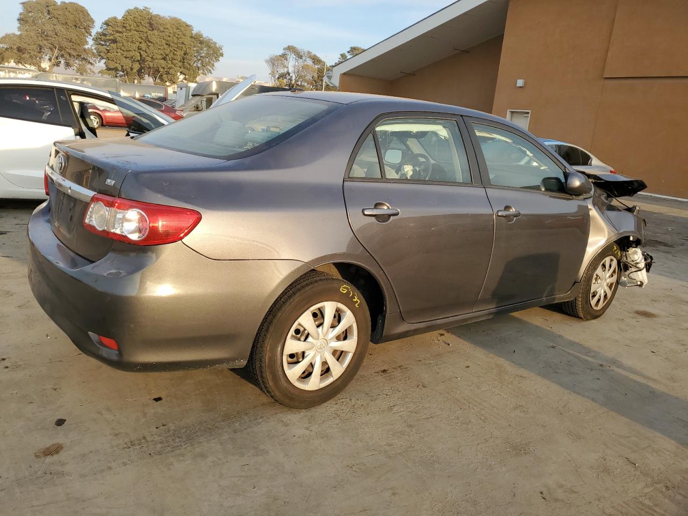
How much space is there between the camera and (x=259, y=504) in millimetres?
2176

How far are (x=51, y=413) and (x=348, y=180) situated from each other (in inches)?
71.9

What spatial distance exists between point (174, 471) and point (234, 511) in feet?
1.17

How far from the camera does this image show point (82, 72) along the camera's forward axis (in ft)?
224

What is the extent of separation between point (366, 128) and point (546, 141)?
27.1 feet

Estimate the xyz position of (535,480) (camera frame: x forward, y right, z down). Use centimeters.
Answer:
(250, 87, 101)

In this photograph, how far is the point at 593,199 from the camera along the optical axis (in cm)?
429

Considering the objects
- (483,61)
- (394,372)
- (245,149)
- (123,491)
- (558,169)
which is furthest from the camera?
(483,61)

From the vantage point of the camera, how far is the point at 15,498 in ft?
6.81

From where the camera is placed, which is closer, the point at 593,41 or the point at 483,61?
the point at 593,41

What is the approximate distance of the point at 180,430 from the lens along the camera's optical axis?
260cm

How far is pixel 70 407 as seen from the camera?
105 inches

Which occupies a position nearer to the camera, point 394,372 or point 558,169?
point 394,372

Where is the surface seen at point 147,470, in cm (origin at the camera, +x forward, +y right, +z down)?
(230, -82, 89)

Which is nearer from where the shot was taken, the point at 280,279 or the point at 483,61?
the point at 280,279

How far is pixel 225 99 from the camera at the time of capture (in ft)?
26.4

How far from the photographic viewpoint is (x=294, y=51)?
6450 cm

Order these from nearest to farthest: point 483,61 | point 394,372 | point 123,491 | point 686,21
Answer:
point 123,491 < point 394,372 < point 686,21 < point 483,61

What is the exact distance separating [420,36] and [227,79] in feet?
25.7

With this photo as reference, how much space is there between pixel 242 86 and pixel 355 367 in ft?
22.0

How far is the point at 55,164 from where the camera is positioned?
291 cm

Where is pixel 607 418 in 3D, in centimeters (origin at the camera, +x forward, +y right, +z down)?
(310, 149, 91)

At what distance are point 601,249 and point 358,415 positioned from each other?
8.60 ft
